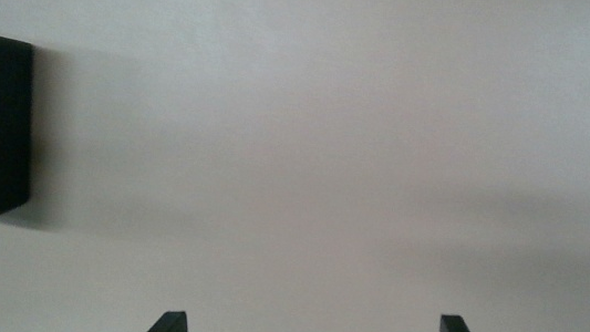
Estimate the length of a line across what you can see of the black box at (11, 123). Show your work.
Physical span ≈ 21.9 cm
Edge pixels: (11, 40), (11, 208)
Span in pixels = 208 - 40 = 168 px
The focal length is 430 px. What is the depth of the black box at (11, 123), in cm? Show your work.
Depth = focal length * physical span / span in pixels = 430 * 21.9 / 168 = 56.1 cm
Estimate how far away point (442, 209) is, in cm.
55.1
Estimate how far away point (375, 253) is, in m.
0.568
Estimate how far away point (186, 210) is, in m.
0.580
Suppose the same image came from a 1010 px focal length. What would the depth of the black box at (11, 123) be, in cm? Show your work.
Depth = focal length * physical span / span in pixels = 1010 * 21.9 / 168 = 131.7 cm
